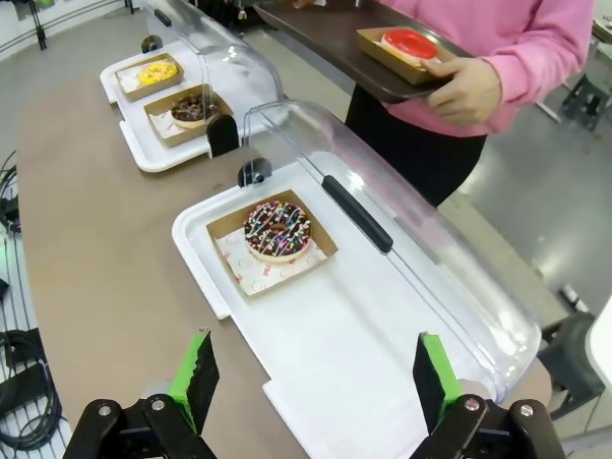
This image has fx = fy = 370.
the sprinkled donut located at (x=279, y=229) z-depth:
511mm
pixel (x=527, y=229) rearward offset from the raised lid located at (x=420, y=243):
1421mm
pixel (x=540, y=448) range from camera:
73mm
